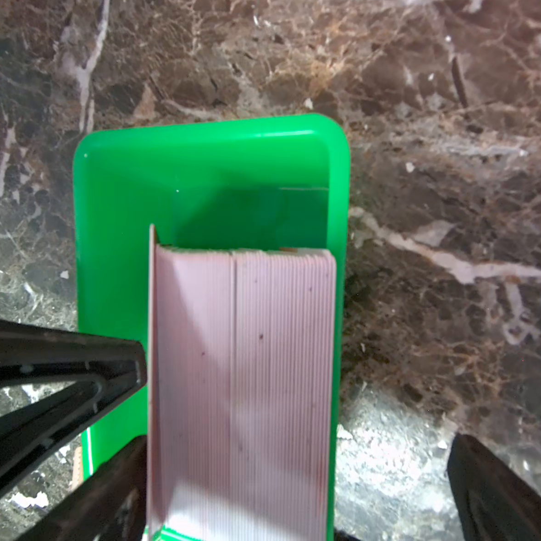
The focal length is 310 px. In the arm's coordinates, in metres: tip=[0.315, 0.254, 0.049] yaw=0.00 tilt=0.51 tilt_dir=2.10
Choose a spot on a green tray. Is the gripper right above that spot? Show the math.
Green tray: at (211, 201)
Spot straight below the gripper: (302, 450)
Gap right in the picture ≈ -0.050 m
Gap up in the picture ≈ 0.078 m
Picture right, in the arm's axes = (cos(yaw), sin(yaw)) = (cos(0.00), sin(0.00)) = (1.000, 0.000)
Picture up, in the arm's axes = (-sin(yaw), cos(yaw)) = (0.000, 1.000)
Move = gap right × picture right + gap up × picture up = -0.050 × (1.000, 0.000) + 0.078 × (0.000, 1.000) = (-0.050, 0.078) m
New position = tip + move = (0.315, 0.254) + (-0.050, 0.078) = (0.265, 0.332) m
Distance to move = √((-0.050)² + 0.078²) = 0.093 m
Lined up (within 0.02 m)? 0.093 ≥ 0.02, so no
